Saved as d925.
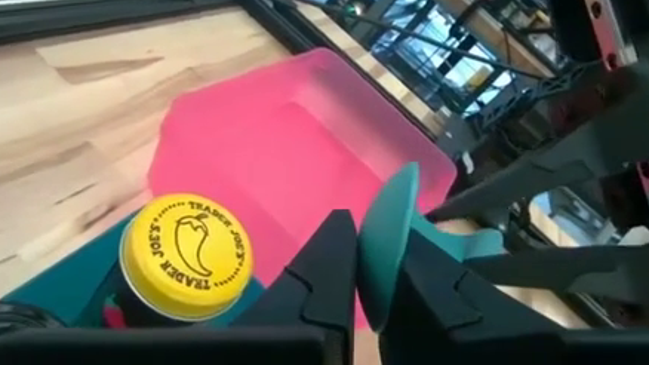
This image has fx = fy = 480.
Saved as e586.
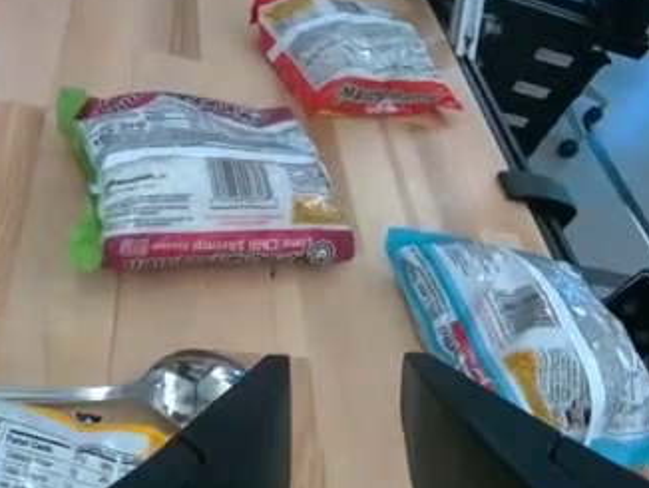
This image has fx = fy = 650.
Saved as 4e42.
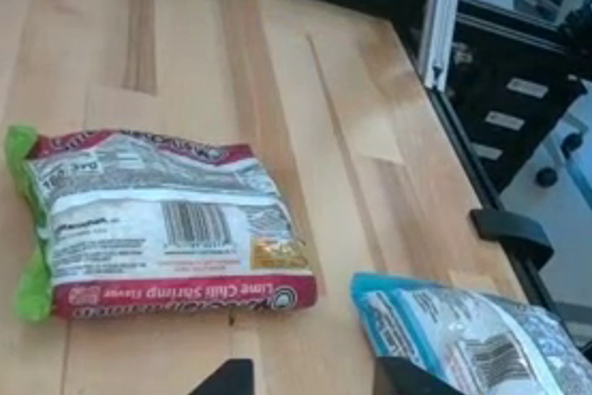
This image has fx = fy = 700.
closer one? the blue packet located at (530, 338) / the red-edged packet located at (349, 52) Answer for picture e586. The blue packet, it seems.
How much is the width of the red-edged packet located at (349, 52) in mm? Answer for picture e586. I'd estimate 122 millimetres.
